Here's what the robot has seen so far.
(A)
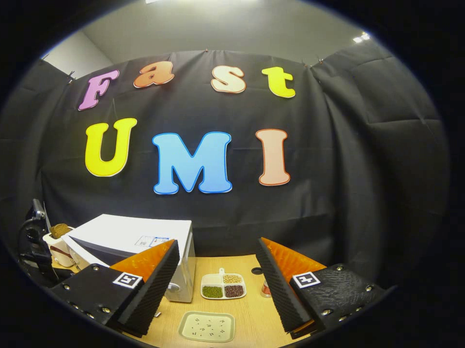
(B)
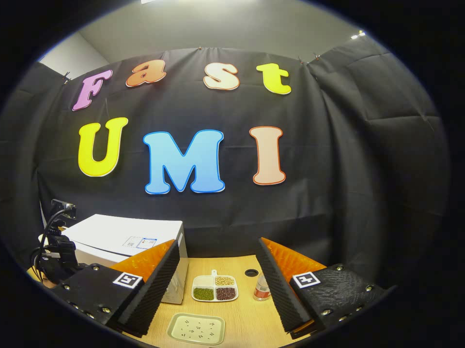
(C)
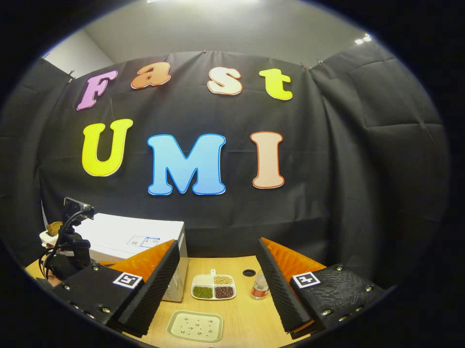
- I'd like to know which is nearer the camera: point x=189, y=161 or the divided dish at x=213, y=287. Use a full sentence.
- Of point x=189, y=161 and the divided dish at x=213, y=287, the lower depth value goes to the divided dish at x=213, y=287.
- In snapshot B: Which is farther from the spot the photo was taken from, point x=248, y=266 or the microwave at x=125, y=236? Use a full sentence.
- Between point x=248, y=266 and the microwave at x=125, y=236, the object deeper in the scene is point x=248, y=266.
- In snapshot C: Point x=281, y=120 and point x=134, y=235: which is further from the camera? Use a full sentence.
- Of point x=281, y=120 and point x=134, y=235, the one farther from the camera is point x=281, y=120.
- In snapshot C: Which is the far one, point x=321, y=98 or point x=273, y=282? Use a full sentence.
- Of point x=321, y=98 and point x=273, y=282, the one with the larger depth is point x=321, y=98.
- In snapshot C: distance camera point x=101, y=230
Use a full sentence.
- The depth of point x=101, y=230 is 0.330 m.
